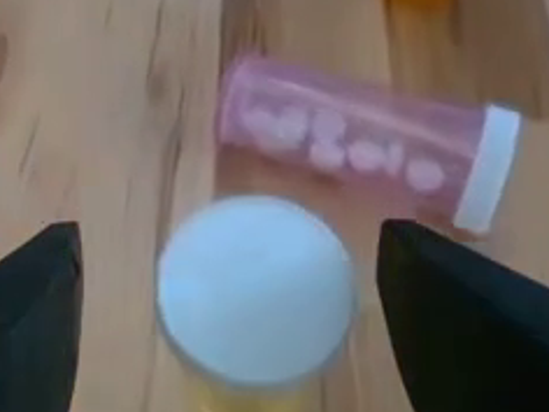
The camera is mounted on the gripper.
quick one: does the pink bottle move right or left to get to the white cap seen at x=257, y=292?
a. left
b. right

a

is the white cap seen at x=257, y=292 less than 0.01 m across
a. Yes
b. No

b

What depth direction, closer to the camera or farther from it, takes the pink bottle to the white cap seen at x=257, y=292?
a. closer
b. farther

a

